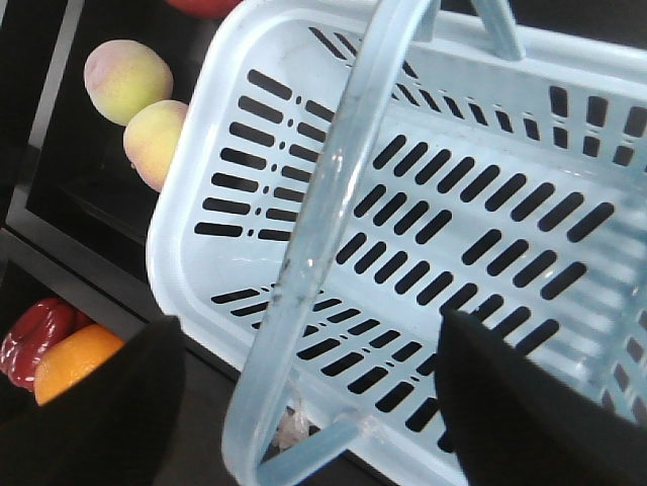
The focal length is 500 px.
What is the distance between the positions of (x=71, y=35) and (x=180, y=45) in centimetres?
9.7

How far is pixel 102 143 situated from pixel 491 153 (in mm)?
393

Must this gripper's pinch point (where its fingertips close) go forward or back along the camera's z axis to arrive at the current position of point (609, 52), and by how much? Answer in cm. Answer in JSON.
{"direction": "forward", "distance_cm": 6.4}

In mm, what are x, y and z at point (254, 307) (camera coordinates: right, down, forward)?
(-36, 53, 311)

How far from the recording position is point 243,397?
139mm

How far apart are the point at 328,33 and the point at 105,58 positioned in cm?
26.9

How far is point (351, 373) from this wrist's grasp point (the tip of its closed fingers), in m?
0.156

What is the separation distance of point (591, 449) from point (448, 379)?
44mm

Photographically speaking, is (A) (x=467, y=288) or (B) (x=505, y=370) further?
(A) (x=467, y=288)

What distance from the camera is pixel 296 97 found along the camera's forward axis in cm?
33.5

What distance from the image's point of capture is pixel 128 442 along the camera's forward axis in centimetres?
8.2

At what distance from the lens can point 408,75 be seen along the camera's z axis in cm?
28.8

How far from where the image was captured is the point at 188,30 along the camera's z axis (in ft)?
1.605

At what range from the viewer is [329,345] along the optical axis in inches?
11.68

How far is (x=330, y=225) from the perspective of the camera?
0.423ft

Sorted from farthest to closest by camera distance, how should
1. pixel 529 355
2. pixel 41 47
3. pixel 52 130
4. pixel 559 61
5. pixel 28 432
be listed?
pixel 41 47 → pixel 52 130 → pixel 529 355 → pixel 559 61 → pixel 28 432

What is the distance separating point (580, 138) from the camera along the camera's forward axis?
26.1 centimetres

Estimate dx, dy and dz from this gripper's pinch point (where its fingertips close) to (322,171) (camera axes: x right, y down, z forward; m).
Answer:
(0.003, -0.043, 0.010)

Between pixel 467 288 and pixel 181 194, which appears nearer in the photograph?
pixel 181 194

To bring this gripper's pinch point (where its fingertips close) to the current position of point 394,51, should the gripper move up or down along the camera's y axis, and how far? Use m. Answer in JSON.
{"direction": "up", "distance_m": 0.073}

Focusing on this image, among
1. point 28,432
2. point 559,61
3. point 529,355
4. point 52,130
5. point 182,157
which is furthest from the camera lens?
point 52,130

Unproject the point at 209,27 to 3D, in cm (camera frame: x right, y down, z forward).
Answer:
(-9.7, -18.5, 47.7)

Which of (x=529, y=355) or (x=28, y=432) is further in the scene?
(x=529, y=355)

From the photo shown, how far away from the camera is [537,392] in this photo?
0.271 feet

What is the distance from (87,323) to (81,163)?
164 mm

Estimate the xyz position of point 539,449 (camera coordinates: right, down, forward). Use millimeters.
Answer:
(32, 32, 71)

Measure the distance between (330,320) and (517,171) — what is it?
158 millimetres
